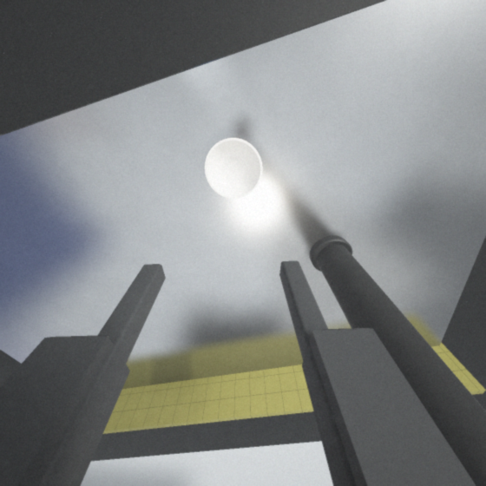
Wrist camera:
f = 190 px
(1) What left-right shift would put the TCP in line with the point at <240, 189>?
Solution: right 1.4 centimetres
(2) what's the side-to-side gap from the fingers to the point at <355, 104>
[A] left 19.7 centimetres
[B] right 19.7 centimetres
Solution: B
(3) Forward distance along the gripper's pointing direction, fingertips to the point at <240, 189>?
[A] 8.5 centimetres
[B] 15.4 centimetres
[C] 50.3 centimetres
[D] 27.8 centimetres
Solution: D
(4) how far forward along the gripper's pointing direction is the bowl at <233, 167> relative to the finger tips
[A] 29.0 centimetres
[B] 13.3 centimetres
Solution: A
(5) Is the point at <177, 252> left or right of the robot hand?
[A] left
[B] right
Solution: A
(6) If we only count the gripper's forward direction, how far is the point at <355, 104> from the fingertips?
[A] 17.3 centimetres
[B] 29.2 centimetres
Solution: B
